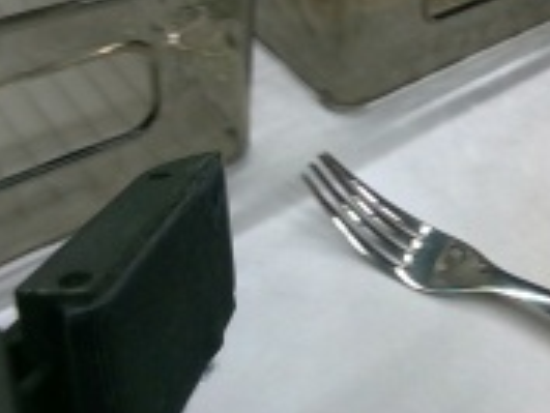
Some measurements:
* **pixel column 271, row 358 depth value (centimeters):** 18.7
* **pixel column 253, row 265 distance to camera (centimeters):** 20.7
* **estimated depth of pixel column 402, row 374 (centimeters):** 18.5
